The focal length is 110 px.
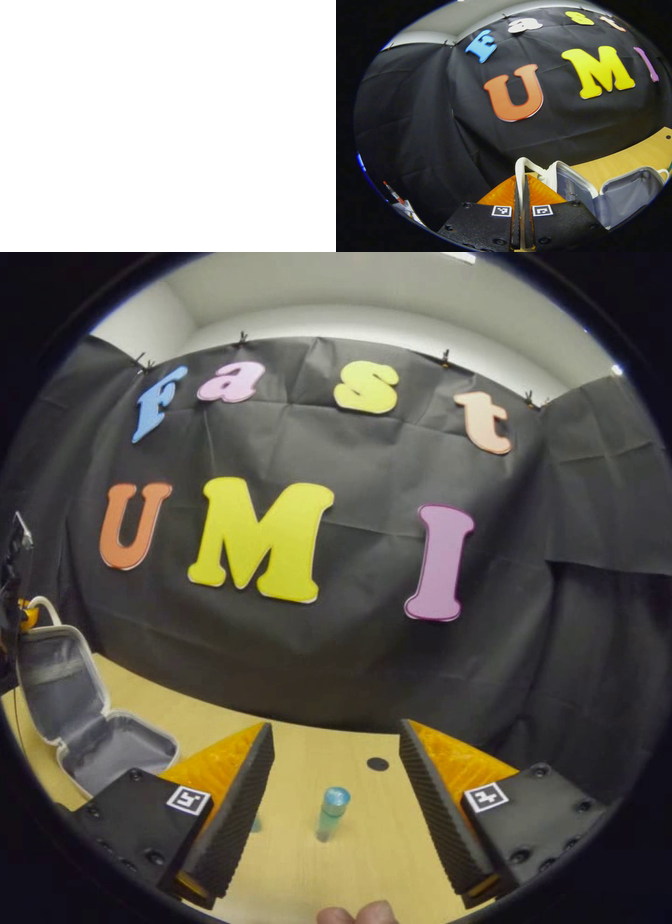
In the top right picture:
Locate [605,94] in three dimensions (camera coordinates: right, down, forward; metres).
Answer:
(0.469, -0.177, 0.343)

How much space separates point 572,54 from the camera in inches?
14.33

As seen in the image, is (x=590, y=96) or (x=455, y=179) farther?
(x=455, y=179)

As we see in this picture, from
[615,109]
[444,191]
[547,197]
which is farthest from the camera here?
[444,191]

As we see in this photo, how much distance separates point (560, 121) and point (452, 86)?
28.54 inches

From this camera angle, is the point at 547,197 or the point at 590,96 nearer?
the point at 547,197

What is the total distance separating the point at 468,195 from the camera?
1.740 ft

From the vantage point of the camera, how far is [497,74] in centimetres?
56.0

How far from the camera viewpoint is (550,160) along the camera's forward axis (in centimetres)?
52.6

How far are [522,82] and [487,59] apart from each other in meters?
0.31

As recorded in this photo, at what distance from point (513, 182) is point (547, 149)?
1.518 ft

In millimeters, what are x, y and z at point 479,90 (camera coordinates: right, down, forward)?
(-153, -236, 614)

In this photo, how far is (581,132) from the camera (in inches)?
17.12

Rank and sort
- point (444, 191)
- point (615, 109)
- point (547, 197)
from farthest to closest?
point (444, 191) > point (615, 109) > point (547, 197)

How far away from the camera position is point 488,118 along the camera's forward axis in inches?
24.21

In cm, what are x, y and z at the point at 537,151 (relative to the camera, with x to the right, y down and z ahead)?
(17.1, 15.3, 54.5)

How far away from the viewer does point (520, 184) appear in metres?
0.10

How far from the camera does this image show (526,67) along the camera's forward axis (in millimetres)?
491

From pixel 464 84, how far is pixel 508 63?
1.018 ft

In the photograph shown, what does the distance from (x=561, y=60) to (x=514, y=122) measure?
0.44 meters

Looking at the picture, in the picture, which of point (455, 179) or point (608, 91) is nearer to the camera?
point (608, 91)

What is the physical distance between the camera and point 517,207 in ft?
0.22

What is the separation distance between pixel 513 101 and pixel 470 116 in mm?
283
